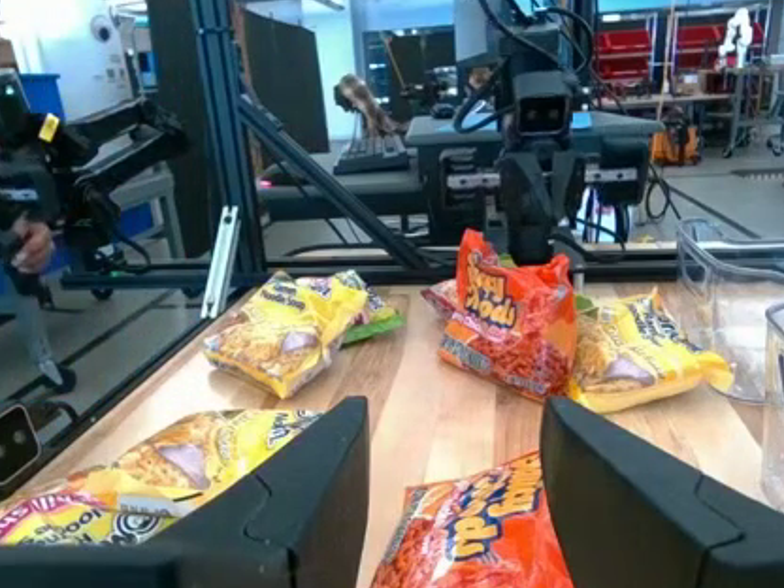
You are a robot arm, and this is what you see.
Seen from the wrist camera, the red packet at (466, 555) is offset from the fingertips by 0.017 m right.
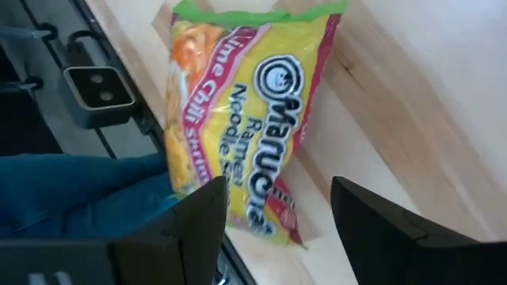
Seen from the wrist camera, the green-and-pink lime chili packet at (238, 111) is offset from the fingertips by 0.019 m left.
